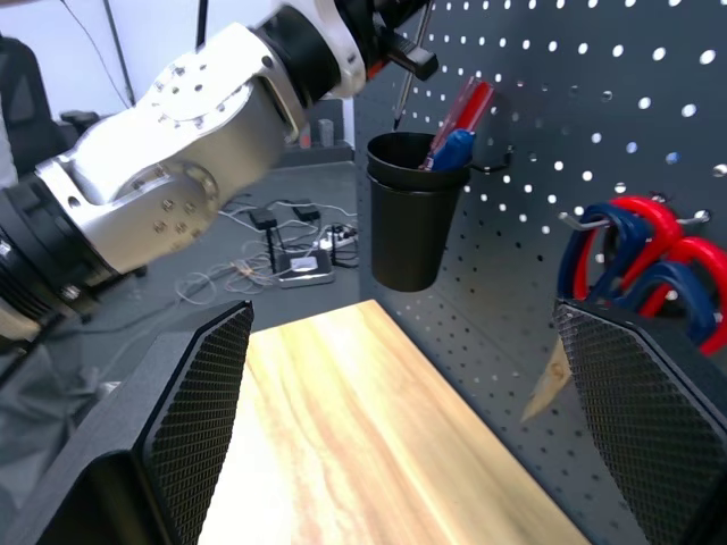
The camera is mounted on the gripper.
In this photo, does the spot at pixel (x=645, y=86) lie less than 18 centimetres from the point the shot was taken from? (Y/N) N
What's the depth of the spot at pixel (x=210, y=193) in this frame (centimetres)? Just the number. 21.5
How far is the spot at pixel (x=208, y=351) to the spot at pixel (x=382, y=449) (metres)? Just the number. 0.402
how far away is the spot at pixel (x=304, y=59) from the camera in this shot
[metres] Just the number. 0.219
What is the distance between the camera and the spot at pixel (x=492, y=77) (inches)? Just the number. 13.3
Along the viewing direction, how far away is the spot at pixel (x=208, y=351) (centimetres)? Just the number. 7.9
